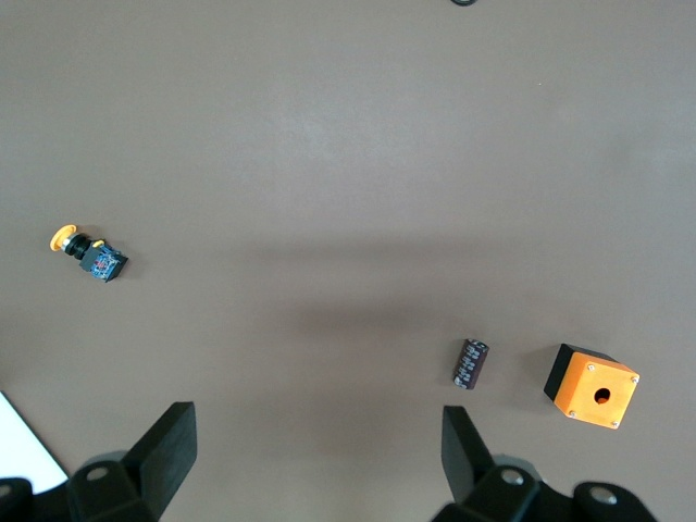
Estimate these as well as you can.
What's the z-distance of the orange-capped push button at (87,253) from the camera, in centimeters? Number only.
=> 51.9
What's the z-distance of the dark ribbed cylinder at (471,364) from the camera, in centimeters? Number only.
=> 55.1
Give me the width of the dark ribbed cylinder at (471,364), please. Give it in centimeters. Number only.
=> 3.4
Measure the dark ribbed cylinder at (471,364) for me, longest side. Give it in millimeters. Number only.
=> 65
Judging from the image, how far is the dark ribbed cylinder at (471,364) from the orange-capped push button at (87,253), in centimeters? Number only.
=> 50.7
